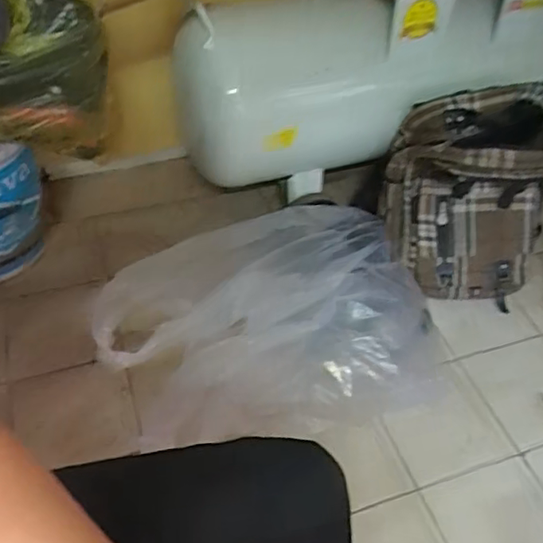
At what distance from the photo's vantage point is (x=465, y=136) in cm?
98.2

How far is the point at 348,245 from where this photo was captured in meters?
1.012

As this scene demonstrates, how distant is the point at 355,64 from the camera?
3.189 feet

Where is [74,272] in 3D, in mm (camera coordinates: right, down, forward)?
(-440, 3, 1289)

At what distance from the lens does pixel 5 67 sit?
79.0cm

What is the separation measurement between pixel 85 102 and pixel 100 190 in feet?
1.487

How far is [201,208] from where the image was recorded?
134.1cm

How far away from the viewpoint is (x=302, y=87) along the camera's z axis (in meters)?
1.006

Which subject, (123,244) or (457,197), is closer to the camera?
(457,197)

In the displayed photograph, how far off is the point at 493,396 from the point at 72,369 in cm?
73.8

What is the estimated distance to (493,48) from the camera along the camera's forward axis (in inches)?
41.11

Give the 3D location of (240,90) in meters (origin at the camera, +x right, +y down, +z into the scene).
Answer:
(-0.054, -0.318, 1.014)

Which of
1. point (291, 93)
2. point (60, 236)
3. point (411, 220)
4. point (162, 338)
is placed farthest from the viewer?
point (60, 236)

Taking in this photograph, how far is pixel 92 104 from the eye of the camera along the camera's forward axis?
35.62 inches

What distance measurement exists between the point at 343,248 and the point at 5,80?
1.916ft

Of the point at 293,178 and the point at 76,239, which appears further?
the point at 76,239

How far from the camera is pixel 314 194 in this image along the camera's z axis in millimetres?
1167

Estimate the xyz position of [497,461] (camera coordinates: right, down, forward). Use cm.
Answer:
(36.7, 30.9, 93.8)

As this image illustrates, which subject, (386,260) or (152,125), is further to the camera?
(152,125)

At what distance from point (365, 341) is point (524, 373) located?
12.83 inches

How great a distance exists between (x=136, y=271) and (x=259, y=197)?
54.2 centimetres

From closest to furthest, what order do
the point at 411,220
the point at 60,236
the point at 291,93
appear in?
the point at 291,93 → the point at 411,220 → the point at 60,236

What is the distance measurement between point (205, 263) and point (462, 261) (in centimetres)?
49.9
